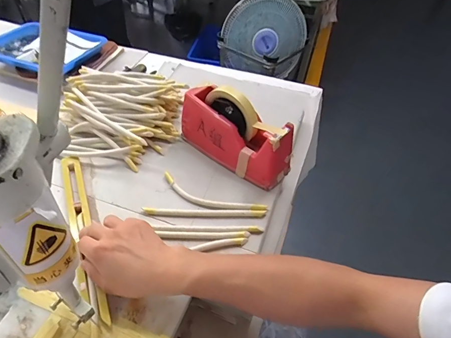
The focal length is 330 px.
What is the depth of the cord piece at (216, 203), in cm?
53.6
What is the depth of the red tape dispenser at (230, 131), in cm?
56.0
